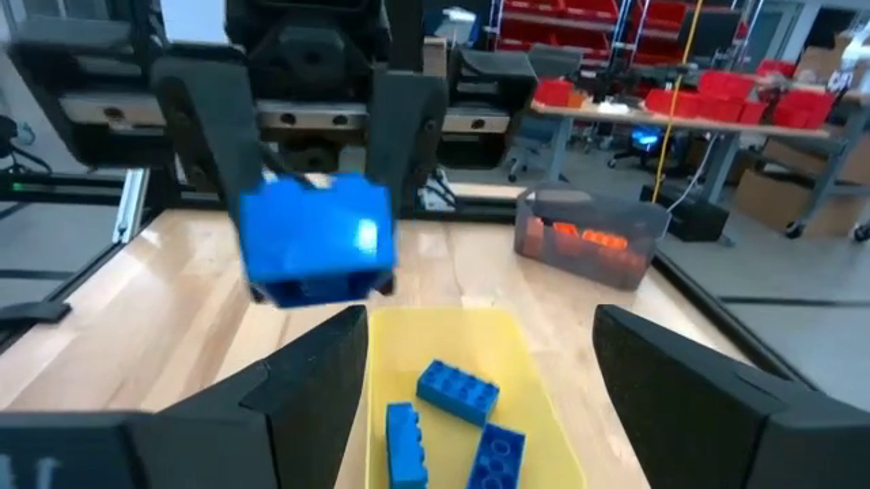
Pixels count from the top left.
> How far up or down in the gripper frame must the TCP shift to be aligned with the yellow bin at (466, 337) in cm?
15.9 down
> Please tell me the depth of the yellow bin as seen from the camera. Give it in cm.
39.4
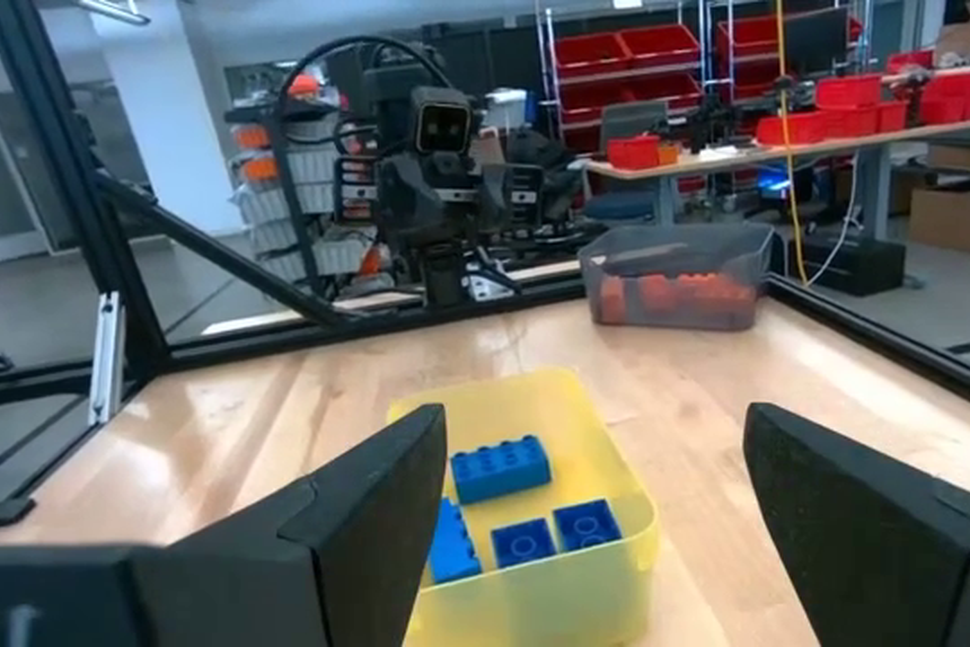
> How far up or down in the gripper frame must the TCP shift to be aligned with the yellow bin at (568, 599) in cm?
13.7 down
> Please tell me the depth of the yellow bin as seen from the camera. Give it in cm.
24.4
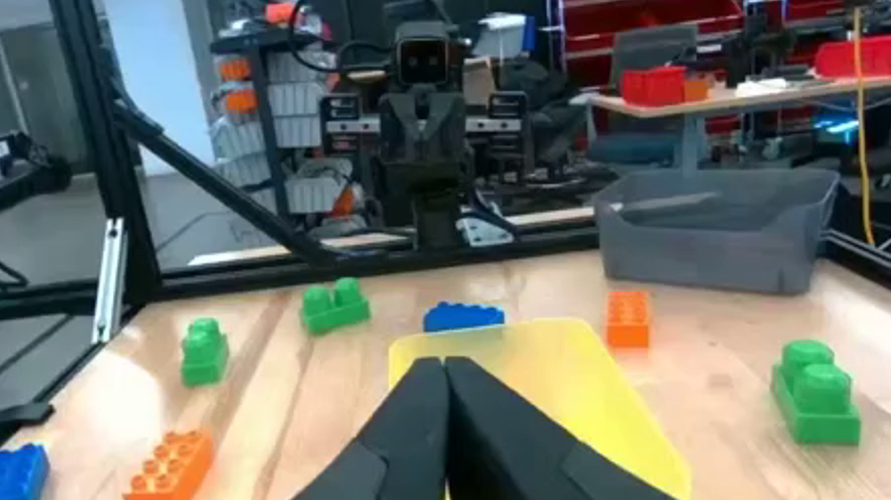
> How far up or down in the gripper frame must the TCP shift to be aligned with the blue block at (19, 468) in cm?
21.5 down
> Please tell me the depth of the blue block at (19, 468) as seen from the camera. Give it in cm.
42.6
